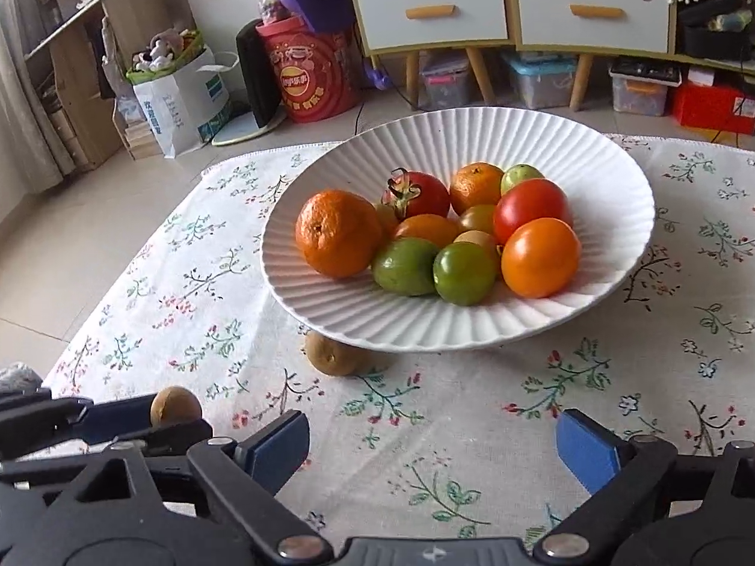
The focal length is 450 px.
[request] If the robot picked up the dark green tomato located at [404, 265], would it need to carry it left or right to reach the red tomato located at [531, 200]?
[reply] right
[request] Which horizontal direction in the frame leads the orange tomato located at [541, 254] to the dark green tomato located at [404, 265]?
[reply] left
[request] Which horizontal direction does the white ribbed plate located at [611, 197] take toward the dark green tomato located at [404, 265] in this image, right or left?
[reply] left
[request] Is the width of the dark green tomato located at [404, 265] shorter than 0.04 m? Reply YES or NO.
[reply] YES
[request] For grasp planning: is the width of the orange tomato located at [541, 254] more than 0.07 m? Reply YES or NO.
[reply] NO
